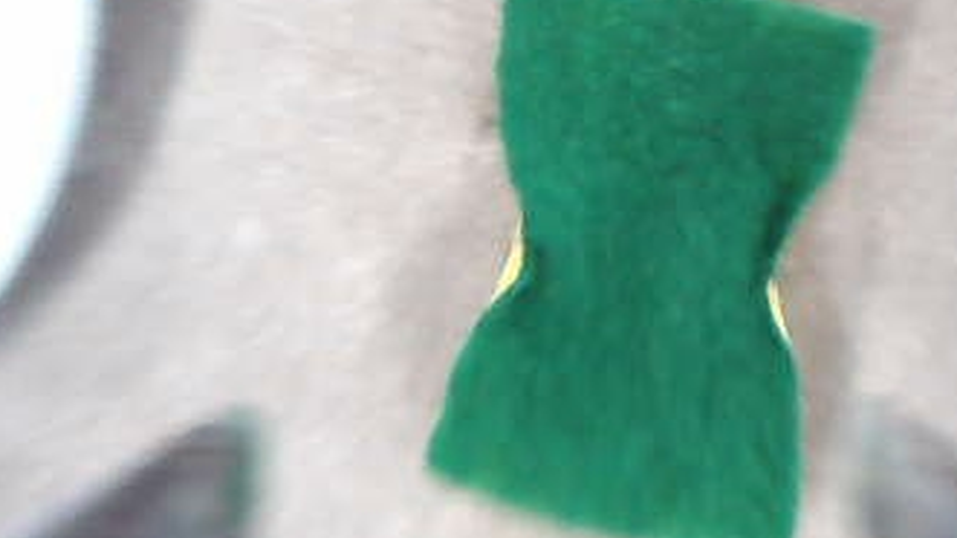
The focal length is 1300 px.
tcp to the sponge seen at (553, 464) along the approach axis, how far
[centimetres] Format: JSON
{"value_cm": 7.8}

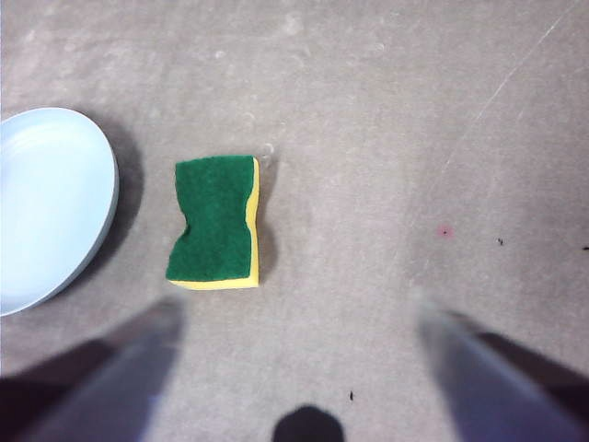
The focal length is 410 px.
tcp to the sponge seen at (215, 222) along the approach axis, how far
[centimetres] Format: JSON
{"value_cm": 17.3}

